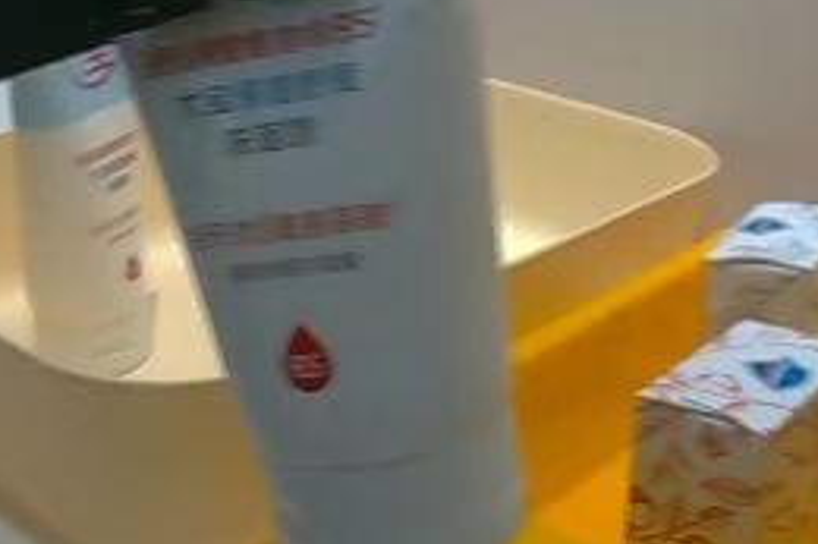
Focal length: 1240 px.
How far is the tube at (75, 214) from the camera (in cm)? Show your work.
Real size ≈ 4.7 cm
Opposite edges: (23, 219), (142, 209)
Apparent size = √((142 - 23)² + (219 - 209)²) = 119 px
Depth = focal length × real size / apparent size = 1240 × 4.7 / 119 = 49.0 cm
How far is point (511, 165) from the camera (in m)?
0.653
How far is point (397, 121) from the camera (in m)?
0.192
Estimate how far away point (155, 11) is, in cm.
18.5
